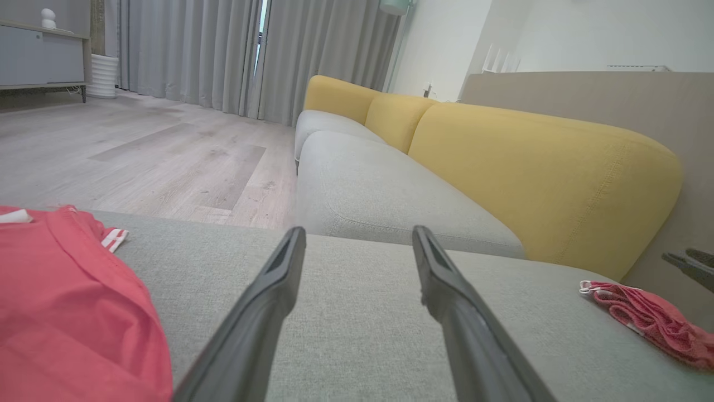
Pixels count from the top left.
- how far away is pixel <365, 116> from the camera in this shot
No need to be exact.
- 262 centimeters
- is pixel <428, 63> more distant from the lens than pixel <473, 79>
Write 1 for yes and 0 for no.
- 1
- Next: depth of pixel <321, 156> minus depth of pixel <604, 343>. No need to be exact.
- 66 centimeters
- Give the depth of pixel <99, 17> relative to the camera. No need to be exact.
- 210 centimeters
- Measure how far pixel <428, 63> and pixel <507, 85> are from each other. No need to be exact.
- 108 centimeters
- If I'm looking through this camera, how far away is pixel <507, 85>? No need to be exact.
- 137 centimeters
